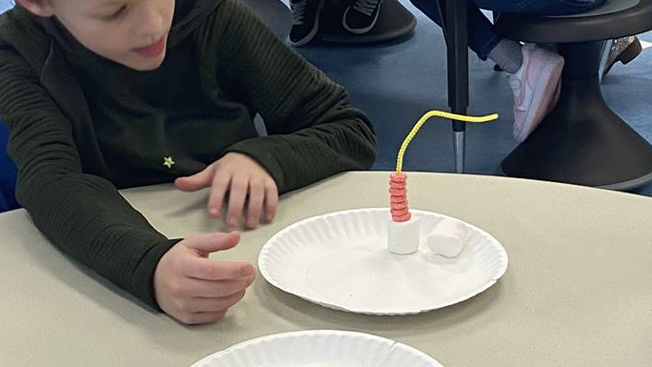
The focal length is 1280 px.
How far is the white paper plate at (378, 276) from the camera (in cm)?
118.0
